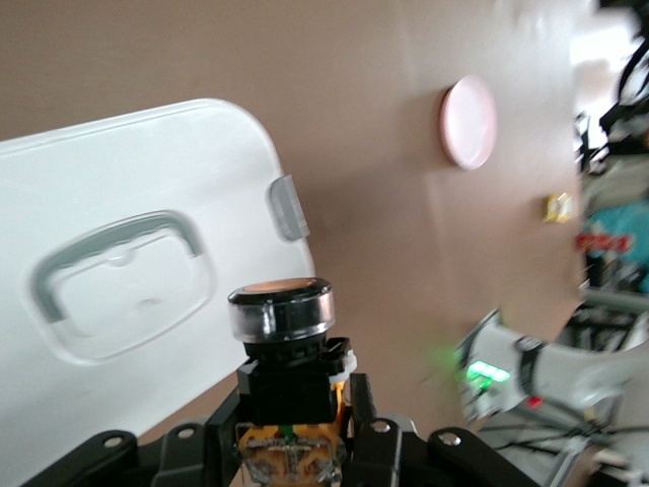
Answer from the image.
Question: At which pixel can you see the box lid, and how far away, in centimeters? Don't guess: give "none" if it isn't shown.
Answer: x=122, y=203, 28.8 centimeters

